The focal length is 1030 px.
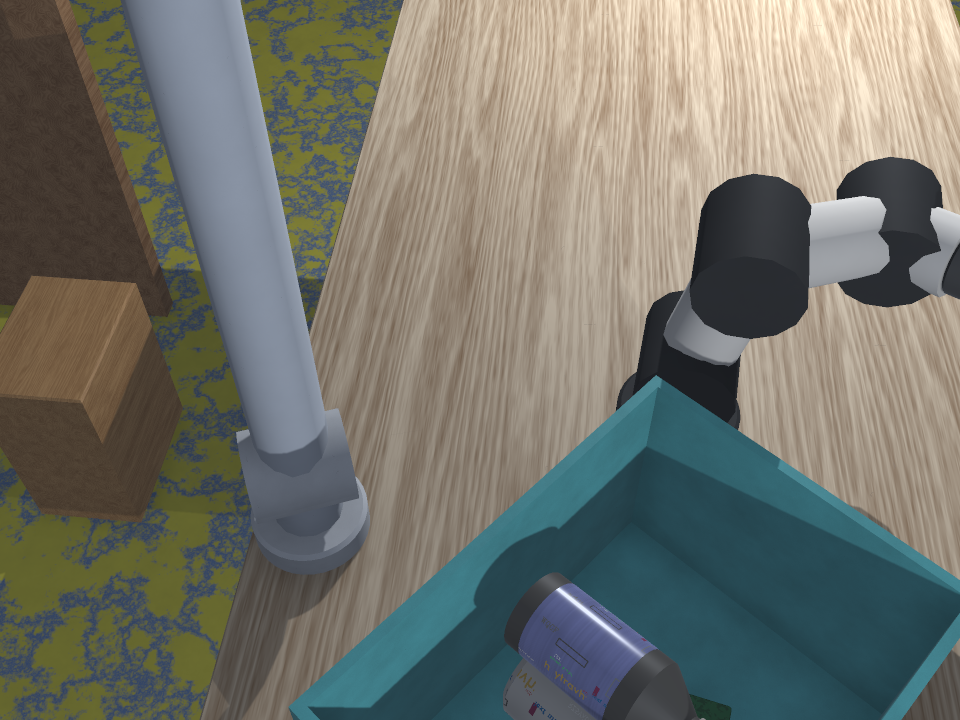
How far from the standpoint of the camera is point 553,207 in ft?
4.401

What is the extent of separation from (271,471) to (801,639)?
0.500m

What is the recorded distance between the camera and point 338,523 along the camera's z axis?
996 mm

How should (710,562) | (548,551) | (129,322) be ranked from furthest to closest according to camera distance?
(129,322), (710,562), (548,551)

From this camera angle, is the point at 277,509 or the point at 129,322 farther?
the point at 129,322

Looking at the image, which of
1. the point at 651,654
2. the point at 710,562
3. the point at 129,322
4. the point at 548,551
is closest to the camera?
the point at 651,654

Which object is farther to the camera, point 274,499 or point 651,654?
point 274,499

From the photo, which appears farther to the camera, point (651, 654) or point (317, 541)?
point (317, 541)

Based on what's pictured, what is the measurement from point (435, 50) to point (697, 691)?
3.436 feet

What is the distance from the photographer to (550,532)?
86.5 centimetres

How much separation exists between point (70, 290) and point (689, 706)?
155.4 cm

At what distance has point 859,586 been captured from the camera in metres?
0.822

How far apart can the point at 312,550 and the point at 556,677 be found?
0.316 meters

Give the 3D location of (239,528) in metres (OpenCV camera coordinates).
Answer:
(-0.479, 0.336, 2.044)

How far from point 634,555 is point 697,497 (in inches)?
4.72

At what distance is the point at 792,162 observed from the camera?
1.397 meters

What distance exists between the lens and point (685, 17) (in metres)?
1.630

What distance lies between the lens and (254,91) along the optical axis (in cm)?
64.9

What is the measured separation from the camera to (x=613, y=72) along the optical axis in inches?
60.43

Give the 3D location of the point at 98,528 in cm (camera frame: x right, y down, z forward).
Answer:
(-76.1, 33.6, 204.7)

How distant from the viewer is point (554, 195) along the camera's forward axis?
1357 millimetres

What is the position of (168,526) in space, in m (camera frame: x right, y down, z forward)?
(-0.622, 0.332, 2.048)

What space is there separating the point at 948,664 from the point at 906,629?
168 mm
